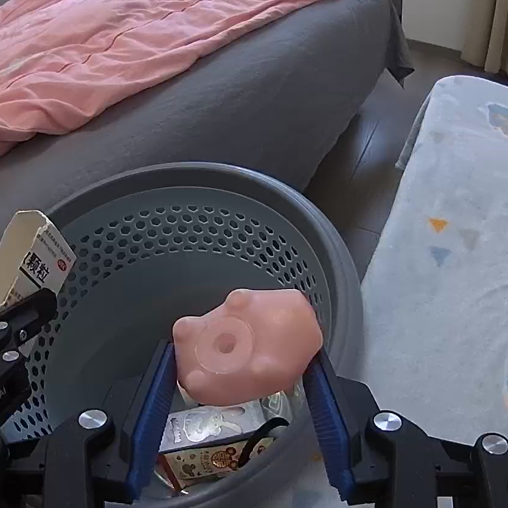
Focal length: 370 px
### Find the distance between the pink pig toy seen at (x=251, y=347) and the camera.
Approx. 4.1 in.

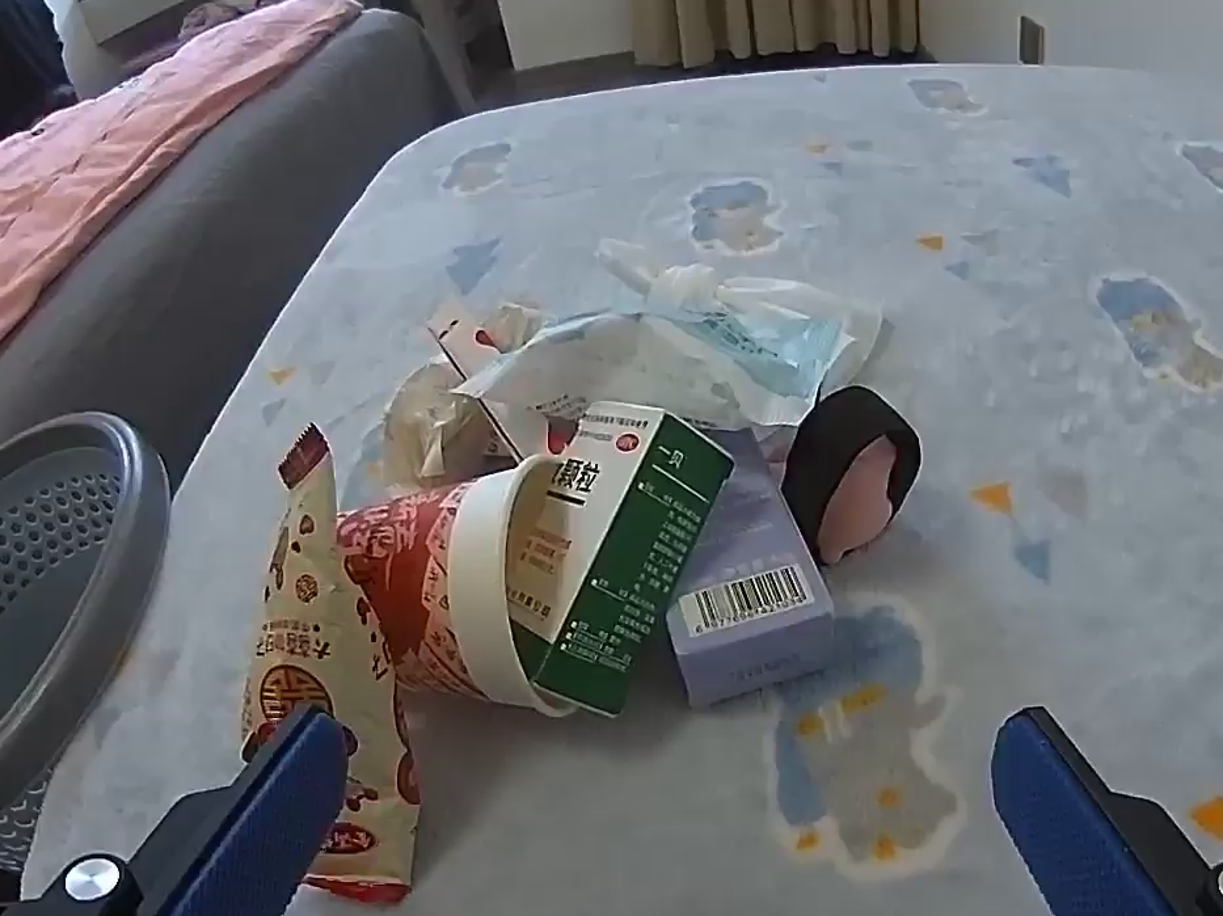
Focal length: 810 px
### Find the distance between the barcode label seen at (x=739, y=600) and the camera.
Approx. 8.5 in.

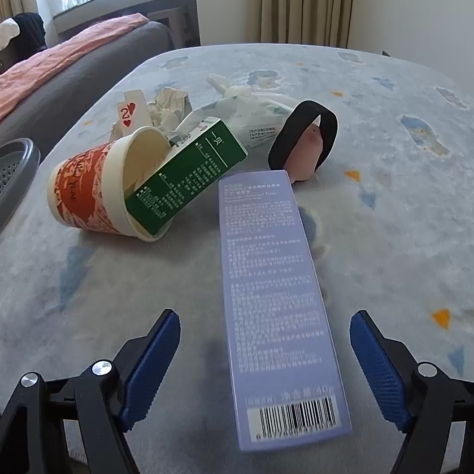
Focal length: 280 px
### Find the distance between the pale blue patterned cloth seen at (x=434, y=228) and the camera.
Approx. 7.3 in.

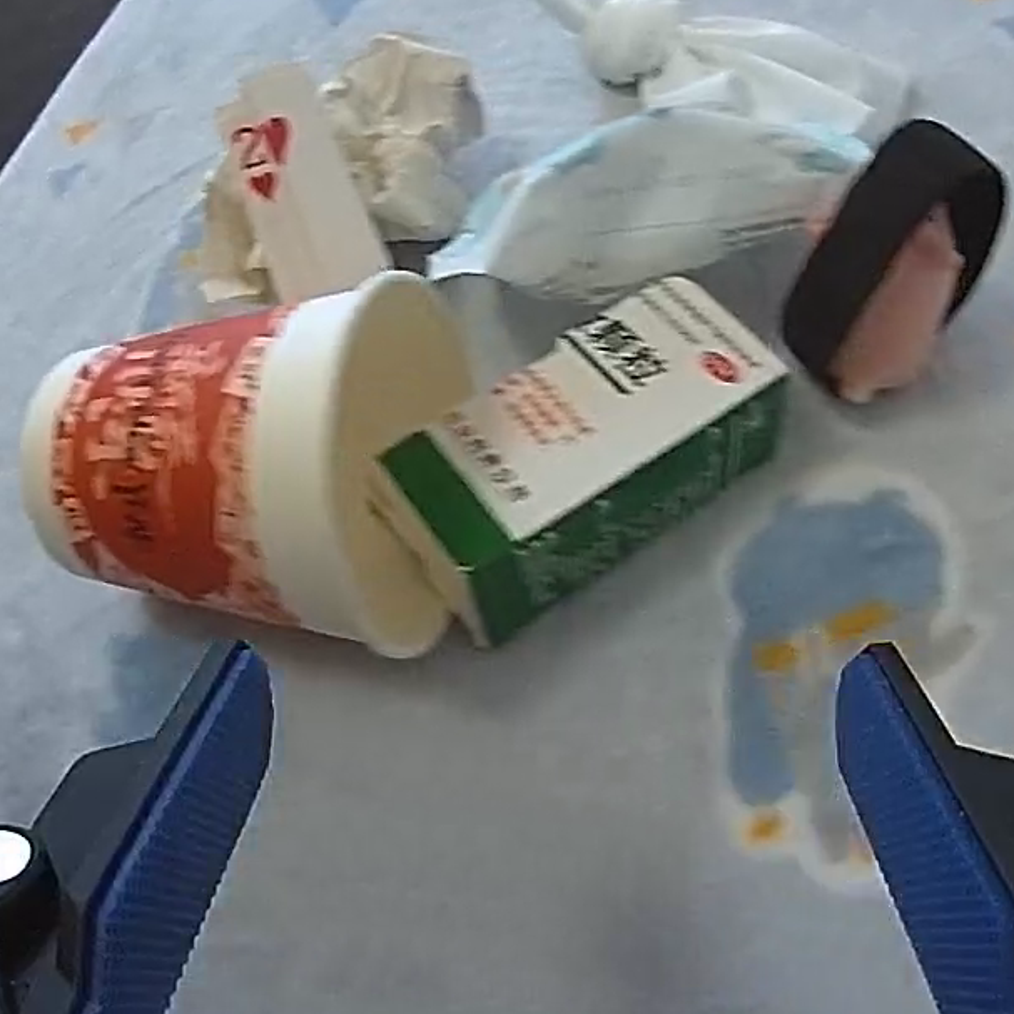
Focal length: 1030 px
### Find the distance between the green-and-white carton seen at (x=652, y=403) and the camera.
Approx. 7.9 in.

